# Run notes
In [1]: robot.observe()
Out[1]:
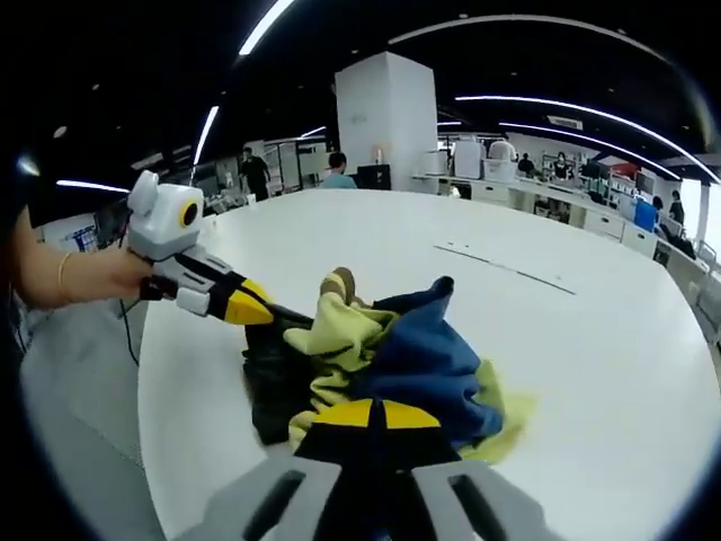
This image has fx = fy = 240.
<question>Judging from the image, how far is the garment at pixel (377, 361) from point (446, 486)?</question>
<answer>10.3 cm.</answer>
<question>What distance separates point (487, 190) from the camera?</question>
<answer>186.9 cm.</answer>
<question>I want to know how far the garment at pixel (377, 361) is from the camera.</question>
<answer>14.7 cm.</answer>
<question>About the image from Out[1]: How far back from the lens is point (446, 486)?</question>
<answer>4.6 cm.</answer>
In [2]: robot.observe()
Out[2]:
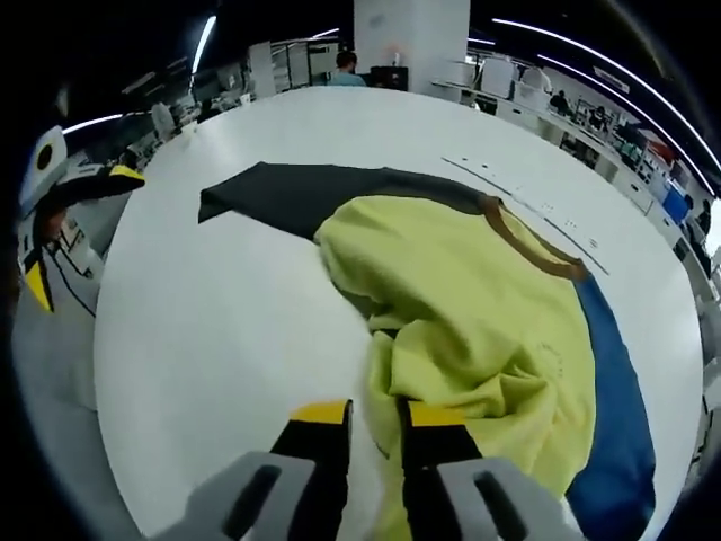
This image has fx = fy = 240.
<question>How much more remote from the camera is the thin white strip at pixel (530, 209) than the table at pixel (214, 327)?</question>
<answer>9.8 cm.</answer>
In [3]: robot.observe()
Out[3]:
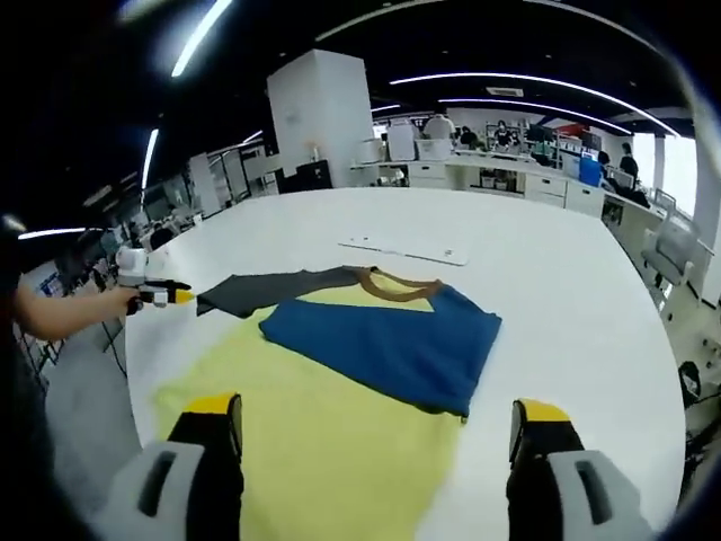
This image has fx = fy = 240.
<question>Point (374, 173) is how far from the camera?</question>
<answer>288.7 cm.</answer>
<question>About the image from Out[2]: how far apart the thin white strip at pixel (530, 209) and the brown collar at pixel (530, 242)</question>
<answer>9.1 cm.</answer>
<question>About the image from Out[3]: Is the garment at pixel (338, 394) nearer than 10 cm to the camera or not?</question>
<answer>No.</answer>
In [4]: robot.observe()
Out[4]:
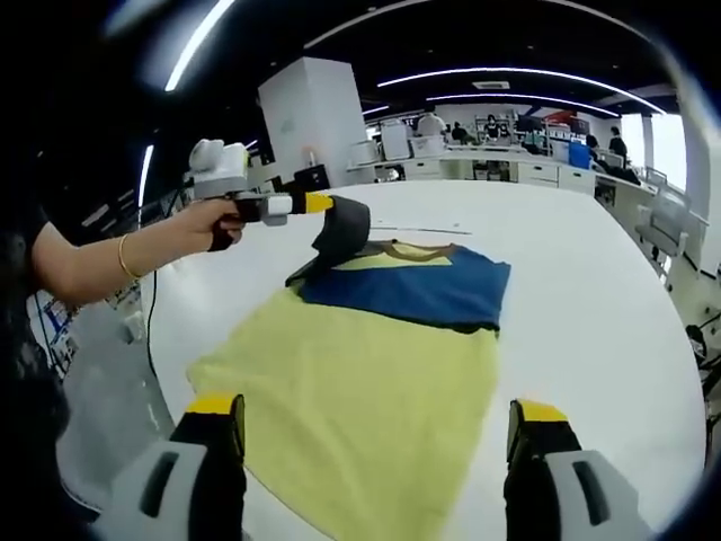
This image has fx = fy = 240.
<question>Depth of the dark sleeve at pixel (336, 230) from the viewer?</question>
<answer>32.6 cm.</answer>
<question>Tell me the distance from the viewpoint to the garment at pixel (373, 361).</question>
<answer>24.3 cm.</answer>
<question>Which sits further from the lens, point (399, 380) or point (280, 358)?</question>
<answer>Point (280, 358).</answer>
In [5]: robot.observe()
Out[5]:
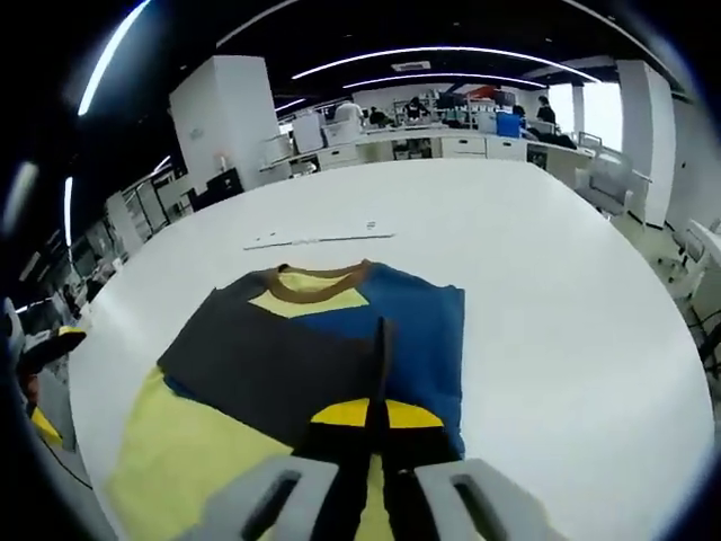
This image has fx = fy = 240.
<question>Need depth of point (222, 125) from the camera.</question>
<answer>173.4 cm.</answer>
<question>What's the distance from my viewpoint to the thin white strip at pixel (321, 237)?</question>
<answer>37.4 cm.</answer>
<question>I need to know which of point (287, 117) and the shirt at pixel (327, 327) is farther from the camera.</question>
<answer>Point (287, 117).</answer>
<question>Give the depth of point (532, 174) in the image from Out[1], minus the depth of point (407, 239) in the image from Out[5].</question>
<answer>318.9 cm.</answer>
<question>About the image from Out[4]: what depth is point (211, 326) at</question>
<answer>35.9 cm.</answer>
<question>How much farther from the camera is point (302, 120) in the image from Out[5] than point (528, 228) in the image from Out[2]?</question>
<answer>156.7 cm.</answer>
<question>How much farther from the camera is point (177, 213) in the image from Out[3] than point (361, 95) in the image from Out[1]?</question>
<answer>157.9 cm.</answer>
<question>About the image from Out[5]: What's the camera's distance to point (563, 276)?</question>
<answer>21.2 cm.</answer>
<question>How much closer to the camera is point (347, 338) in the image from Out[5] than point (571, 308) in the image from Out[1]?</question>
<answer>5.4 cm.</answer>
